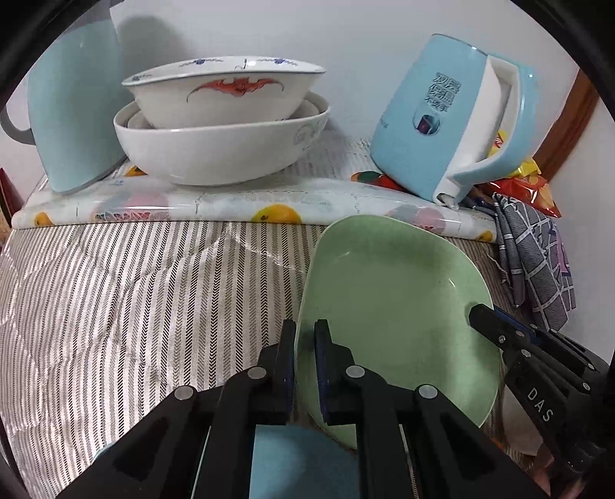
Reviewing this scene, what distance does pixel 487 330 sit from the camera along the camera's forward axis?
119 mm

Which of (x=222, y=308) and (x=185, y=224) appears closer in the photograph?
(x=222, y=308)

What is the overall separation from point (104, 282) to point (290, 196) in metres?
0.16

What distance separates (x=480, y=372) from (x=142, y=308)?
238mm

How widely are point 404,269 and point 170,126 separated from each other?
0.656ft

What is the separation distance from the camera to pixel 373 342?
0.14 meters

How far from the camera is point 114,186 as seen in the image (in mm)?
158

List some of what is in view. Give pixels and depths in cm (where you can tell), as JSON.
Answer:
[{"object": "blue jug", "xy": [73, 111]}, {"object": "raised flowery ledge", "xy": [238, 207], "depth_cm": 16.7}, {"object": "green plate", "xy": [388, 303], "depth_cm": 15.7}, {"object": "blue kettle", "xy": [457, 123], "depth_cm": 16.3}]

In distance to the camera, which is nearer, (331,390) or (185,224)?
(331,390)

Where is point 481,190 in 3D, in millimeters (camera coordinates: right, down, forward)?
(270, -116, 270)

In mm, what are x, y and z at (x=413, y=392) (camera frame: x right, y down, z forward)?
(38, 44, 67)

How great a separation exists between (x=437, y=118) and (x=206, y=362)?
285 millimetres

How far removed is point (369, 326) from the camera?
0.15 metres

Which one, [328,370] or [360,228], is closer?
[328,370]

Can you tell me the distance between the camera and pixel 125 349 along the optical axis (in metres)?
0.12

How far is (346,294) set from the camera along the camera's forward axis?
0.504ft

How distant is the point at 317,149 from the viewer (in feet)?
0.87

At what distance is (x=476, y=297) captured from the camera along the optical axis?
0.15 m
